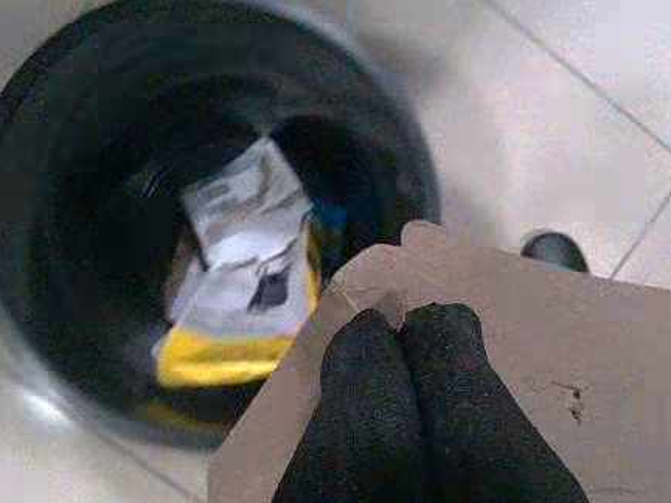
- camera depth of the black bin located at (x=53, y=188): 0.405 metres
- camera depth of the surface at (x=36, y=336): 0.364 metres
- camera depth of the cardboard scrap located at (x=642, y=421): 0.123 metres
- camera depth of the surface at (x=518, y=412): 0.069 metres
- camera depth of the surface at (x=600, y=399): 0.125 metres
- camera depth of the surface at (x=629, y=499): 0.113 metres
